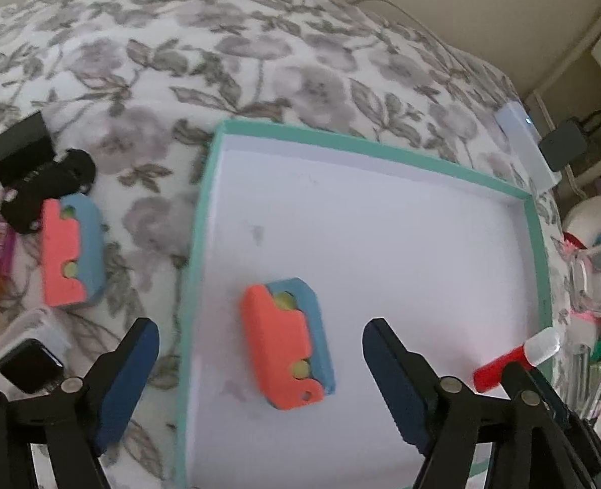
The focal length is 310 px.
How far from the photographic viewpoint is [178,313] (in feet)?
0.536

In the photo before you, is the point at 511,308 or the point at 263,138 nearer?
the point at 263,138

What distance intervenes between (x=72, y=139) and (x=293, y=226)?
178 mm

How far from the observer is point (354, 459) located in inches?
6.23

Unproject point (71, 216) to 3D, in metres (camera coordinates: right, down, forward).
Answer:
(-0.136, -0.016, 0.147)

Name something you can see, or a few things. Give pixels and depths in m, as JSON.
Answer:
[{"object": "black toy car", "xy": [52, 192], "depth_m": 0.145}, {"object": "orange-and-blue block", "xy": [288, 345], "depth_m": 0.150}, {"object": "black charger", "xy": [21, 146], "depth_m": 0.133}, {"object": "smartwatch", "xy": [29, 365], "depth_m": 0.100}]

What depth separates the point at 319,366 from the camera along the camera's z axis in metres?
0.152

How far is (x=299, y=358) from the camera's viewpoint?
0.150 m

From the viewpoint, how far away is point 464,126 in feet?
0.913

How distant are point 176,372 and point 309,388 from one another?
74 millimetres

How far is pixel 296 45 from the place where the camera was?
0.254 m

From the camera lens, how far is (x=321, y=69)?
0.245m

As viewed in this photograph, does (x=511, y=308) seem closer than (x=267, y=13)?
Yes

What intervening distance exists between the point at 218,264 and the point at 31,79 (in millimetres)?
250

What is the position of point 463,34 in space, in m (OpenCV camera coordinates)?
(0.267, -0.317, 0.348)

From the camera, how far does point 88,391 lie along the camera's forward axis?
0.199 feet

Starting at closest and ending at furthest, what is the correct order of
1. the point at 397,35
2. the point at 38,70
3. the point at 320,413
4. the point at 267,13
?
the point at 320,413, the point at 38,70, the point at 267,13, the point at 397,35

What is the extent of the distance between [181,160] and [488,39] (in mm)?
496
